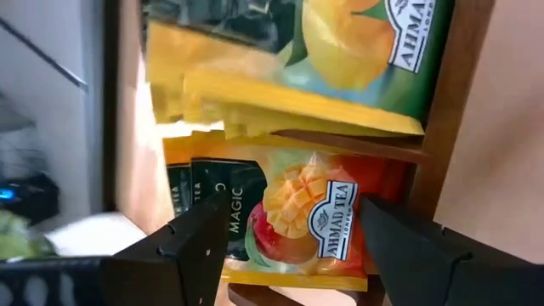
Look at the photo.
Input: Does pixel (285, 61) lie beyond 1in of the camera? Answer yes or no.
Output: yes
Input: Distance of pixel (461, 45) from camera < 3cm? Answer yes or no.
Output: no
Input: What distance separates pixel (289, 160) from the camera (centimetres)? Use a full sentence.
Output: Pixel (289, 160) sits 9.8cm from the camera.
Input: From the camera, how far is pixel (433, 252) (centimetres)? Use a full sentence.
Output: From the lens, pixel (433, 252) is about 6.5cm away.
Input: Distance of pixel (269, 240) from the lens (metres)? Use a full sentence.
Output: In camera coordinates, pixel (269, 240) has a depth of 0.108m.
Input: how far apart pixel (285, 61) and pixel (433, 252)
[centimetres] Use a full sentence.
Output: In the real scene, pixel (285, 61) and pixel (433, 252) are separated by 6.3cm, point to point.
